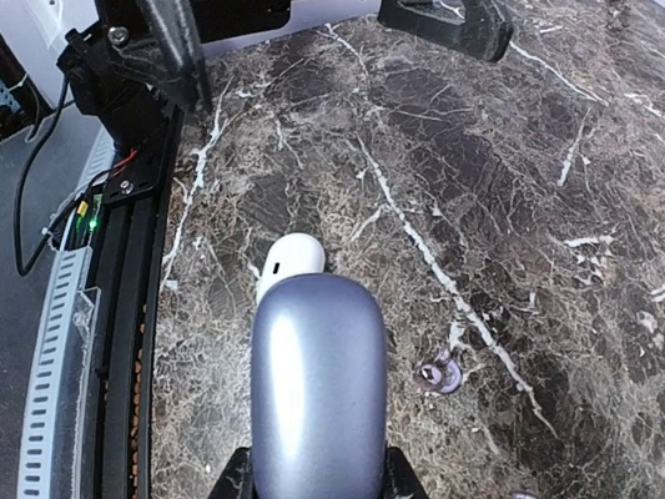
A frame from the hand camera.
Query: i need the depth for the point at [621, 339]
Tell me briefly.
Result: The point at [621, 339] sits about 21.9 centimetres away.
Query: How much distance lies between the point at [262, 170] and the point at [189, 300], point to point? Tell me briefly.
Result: Somewhere around 13.3 centimetres.
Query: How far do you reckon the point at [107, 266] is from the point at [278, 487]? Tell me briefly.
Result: Straight line: 33.0 centimetres.
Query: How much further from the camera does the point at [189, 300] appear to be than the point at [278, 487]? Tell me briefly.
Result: 23.5 centimetres behind.
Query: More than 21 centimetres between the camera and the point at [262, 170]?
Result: yes
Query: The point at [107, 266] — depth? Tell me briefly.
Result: Looks like 33.8 centimetres.
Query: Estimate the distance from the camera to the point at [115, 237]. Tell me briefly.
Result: Looks like 35.7 centimetres.
